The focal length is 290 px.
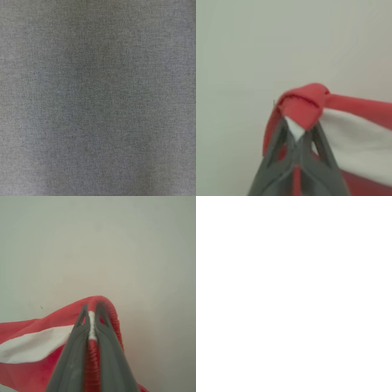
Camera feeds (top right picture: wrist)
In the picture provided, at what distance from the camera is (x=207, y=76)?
260 mm

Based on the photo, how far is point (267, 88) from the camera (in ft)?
0.988

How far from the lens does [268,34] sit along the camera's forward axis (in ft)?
1.004

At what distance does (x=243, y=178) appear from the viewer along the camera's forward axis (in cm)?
31.8

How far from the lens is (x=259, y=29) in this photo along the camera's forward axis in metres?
0.297

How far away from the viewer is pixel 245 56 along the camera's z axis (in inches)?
11.09
